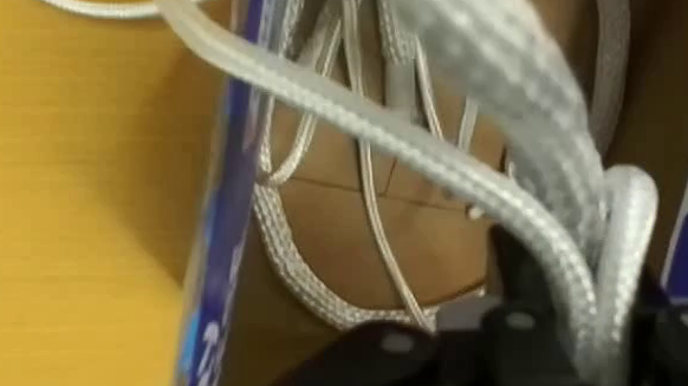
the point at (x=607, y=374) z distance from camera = 137 mm
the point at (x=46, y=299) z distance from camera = 418 mm
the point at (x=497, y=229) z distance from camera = 162 mm
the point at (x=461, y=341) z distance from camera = 131 mm
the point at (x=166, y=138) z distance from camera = 395 mm
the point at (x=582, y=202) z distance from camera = 142 mm
